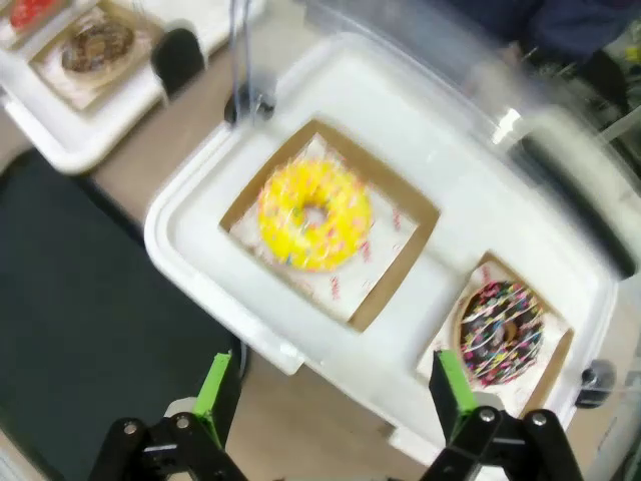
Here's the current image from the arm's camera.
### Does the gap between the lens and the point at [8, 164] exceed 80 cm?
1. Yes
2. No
2

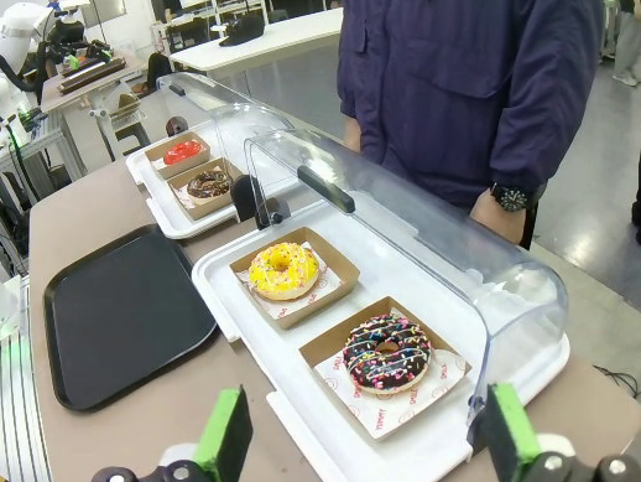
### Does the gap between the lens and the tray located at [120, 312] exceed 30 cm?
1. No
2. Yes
2

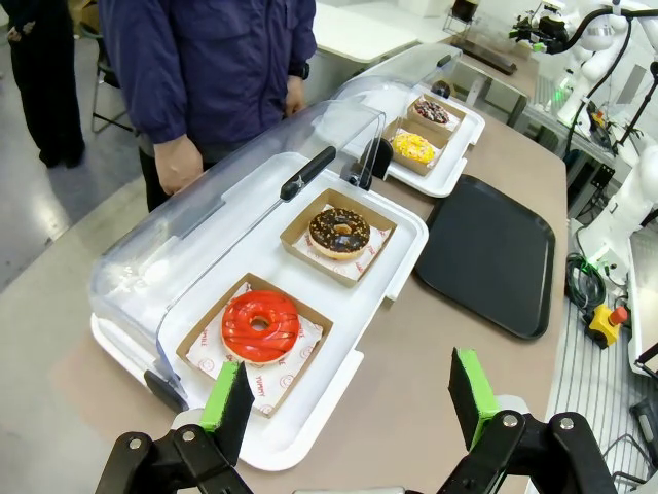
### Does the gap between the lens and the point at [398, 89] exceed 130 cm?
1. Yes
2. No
2

